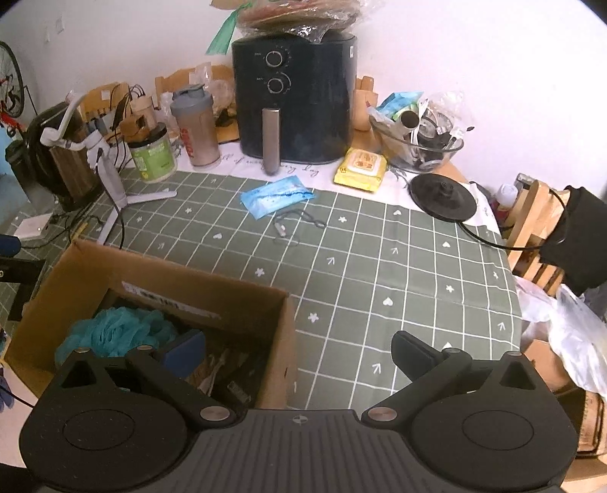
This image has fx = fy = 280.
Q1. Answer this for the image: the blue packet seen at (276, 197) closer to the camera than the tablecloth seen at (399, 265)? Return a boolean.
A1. False

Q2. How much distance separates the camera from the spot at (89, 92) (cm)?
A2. 99.2 centimeters.

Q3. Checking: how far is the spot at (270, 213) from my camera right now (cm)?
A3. 51.0 centimeters.

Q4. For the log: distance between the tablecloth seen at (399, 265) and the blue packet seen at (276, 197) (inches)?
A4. 9.7 inches.

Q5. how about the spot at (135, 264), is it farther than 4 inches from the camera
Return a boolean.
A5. True

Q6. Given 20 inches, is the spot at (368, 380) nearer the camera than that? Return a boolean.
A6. True

